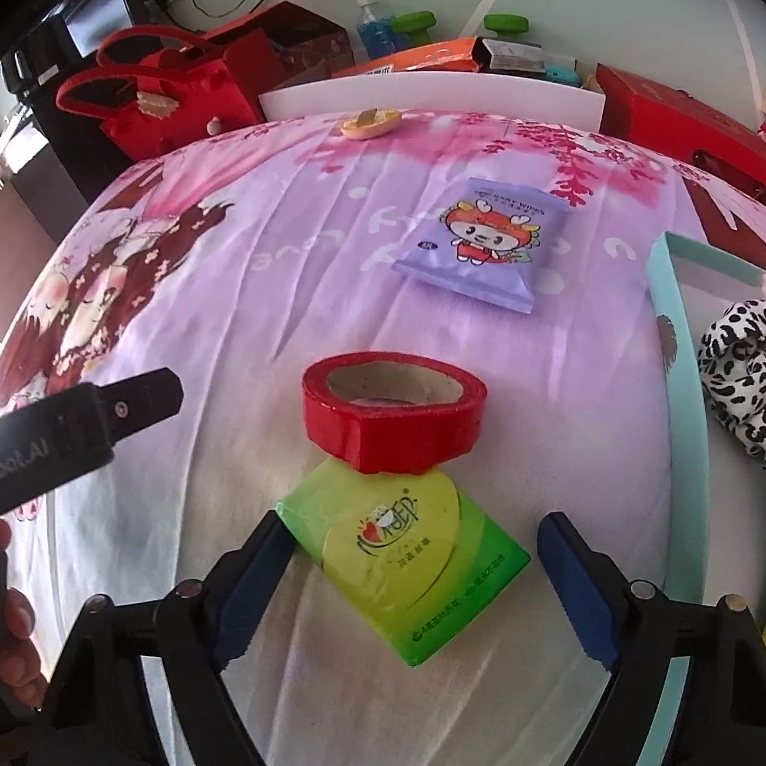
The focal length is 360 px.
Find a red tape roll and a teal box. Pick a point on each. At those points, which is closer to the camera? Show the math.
Red tape roll: pixel (394, 409), depth ≈ 9.6 cm
Teal box: pixel (676, 353), depth ≈ 11.7 cm
Depths: 9.6 < 11.7
Closer to the camera: red tape roll
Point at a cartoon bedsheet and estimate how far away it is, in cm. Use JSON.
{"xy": [287, 283], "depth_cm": 16.9}
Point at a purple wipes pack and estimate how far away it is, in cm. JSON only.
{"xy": [488, 244], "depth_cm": 14.8}
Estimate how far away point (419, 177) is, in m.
0.205
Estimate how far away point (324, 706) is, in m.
0.093
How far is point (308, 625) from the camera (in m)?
0.106
